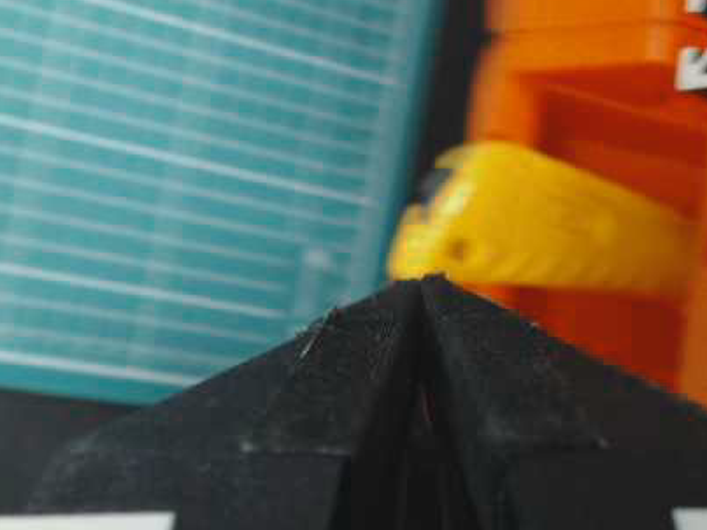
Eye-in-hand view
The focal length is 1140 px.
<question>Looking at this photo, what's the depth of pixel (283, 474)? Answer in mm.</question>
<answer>84 millimetres</answer>
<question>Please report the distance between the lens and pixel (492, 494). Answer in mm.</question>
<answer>96 millimetres</answer>
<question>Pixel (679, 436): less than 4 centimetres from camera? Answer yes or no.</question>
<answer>No</answer>
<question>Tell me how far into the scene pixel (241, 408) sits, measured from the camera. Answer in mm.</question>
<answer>97 millimetres</answer>
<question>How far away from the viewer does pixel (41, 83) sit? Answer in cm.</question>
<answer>40 centimetres</answer>
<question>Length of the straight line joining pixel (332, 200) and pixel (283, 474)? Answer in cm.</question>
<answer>36 centimetres</answer>
